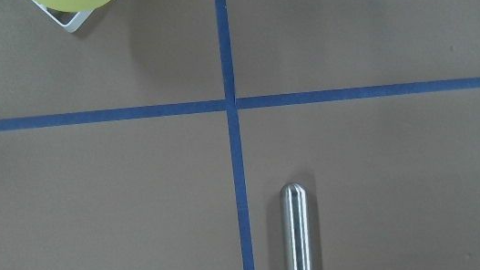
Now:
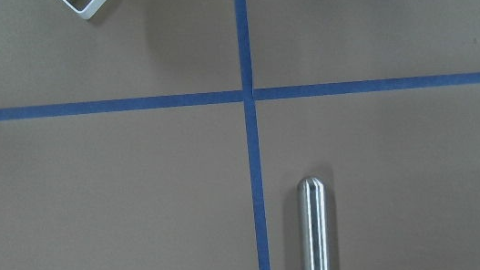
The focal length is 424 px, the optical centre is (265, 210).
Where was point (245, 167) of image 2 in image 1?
[229, 174]
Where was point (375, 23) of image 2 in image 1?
[354, 32]
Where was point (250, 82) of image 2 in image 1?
[233, 92]
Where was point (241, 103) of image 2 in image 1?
[224, 112]
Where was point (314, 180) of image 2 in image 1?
[296, 186]
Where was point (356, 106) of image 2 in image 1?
[336, 113]
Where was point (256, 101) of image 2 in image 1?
[238, 110]
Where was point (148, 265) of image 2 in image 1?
out of view
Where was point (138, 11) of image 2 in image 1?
[122, 24]
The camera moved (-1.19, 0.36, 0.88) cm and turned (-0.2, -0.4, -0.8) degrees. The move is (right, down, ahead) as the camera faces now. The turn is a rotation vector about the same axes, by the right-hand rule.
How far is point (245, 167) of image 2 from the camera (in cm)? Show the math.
Match in image 1: (229, 174)
Lens distortion: small
With the camera's turn undone = (229, 174) rotated by (0.2, 0.4, 0.8) degrees = (232, 172)
Disparity in x = 232 - 245 = -13 px
Pixels from centre = 232 - 265 = -33 px
Depth = (focal length * move right - pixels from centre * move ahead) / disparity = (424 * (-1.19) - (-33) * 0.88) / (-13) = (-504.56 - (-29.04)) / (-13) = -475.52 / (-13) = 36.6 cm
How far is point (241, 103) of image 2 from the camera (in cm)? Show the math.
Match in image 1: (224, 112)
Lens distortion: small
With the camera's turn undone = (224, 112) rotated by (0.2, 0.4, 0.8) degrees = (228, 110)
Disparity in x = 228 - 241 = -13 px
Pixels from centre = 228 - 265 = -37 px
Depth = (focal length * move right - pixels from centre * move ahead) / disparity = (424 * (-1.19) - (-37) * 0.88) / (-13) = (-504.56 - (-32.56)) / (-13) = -472 / (-13) = 36.3 cm
